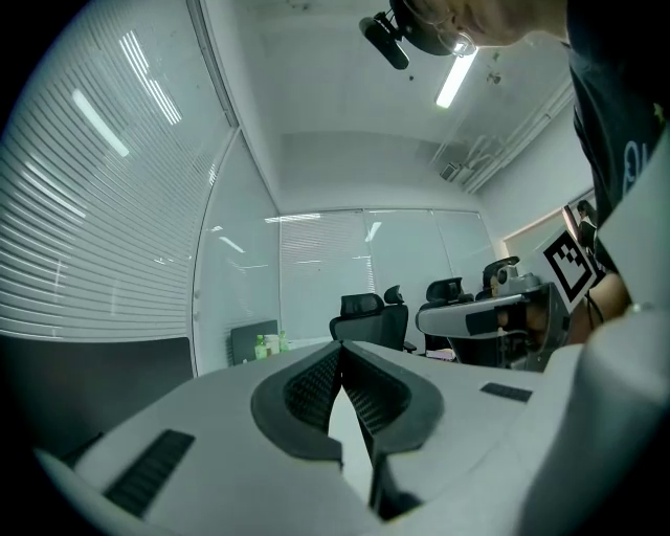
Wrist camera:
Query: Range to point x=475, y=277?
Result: roughly 207 centimeters
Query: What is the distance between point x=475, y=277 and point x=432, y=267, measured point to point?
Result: roughly 89 centimeters
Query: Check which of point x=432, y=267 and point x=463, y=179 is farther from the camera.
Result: point x=463, y=179
